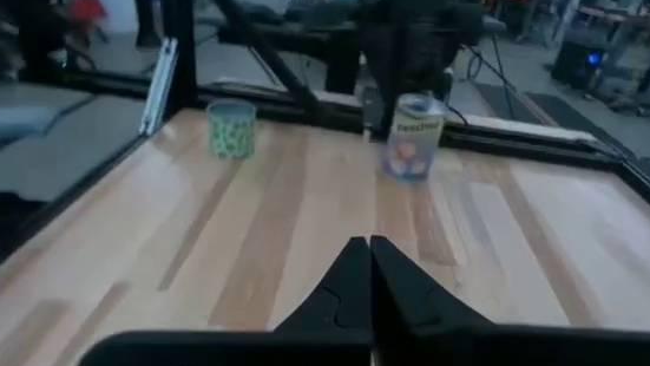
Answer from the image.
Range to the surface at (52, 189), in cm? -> 39.8 cm
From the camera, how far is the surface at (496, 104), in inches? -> 132.0 in
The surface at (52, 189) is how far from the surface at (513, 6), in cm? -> 569.3 cm
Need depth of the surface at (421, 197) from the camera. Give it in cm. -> 47.7 cm
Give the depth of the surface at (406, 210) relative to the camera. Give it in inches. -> 17.7 in
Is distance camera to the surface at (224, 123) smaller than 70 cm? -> Yep
